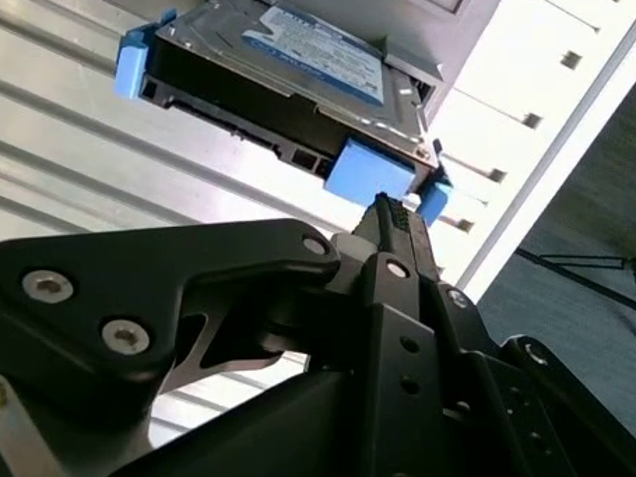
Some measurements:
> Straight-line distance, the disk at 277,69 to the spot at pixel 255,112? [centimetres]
1.9
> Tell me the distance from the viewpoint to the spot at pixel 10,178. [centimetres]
37.8
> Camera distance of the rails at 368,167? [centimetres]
18.7
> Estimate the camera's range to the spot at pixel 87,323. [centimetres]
7.3
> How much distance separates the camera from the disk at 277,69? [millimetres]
193
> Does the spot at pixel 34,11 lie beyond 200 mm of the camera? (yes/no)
Yes.
